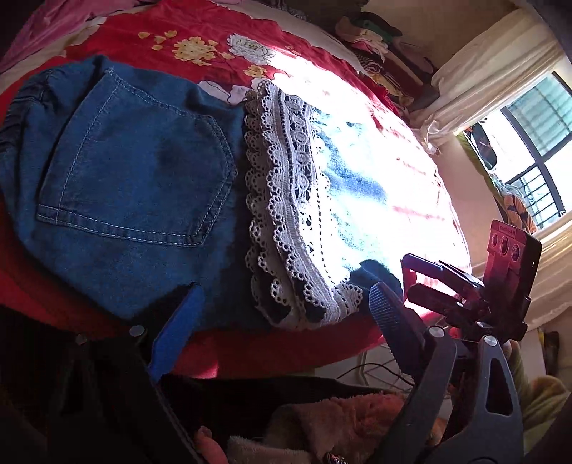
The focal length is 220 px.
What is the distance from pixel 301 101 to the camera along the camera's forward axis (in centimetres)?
18.9

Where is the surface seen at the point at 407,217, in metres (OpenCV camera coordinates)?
(0.171, -0.015, 0.278)

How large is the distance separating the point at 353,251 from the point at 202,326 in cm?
13.1

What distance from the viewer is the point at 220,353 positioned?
0.380 feet

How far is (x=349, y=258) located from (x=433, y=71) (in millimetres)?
2347

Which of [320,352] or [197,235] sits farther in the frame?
[320,352]

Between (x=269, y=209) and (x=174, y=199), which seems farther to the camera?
(x=269, y=209)

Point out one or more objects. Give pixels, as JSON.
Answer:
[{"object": "barred window", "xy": [536, 150]}, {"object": "curtain", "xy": [493, 71]}, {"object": "fluffy pink sleeve", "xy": [340, 418]}, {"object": "red floral blanket", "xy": [222, 21]}, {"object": "white lace hem", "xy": [286, 213]}]

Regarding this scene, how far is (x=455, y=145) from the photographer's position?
1387 mm

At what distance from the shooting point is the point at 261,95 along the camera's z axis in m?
0.161

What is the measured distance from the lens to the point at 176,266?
0.102 m

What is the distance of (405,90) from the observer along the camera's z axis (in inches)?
58.04

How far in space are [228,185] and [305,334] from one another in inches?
4.60

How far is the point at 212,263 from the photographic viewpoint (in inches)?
4.62

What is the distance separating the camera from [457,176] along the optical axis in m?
1.382

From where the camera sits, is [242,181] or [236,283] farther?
[242,181]

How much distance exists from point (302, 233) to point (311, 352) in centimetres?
9.1

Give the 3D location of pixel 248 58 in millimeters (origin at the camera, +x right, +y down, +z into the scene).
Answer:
(-55, -253, 253)
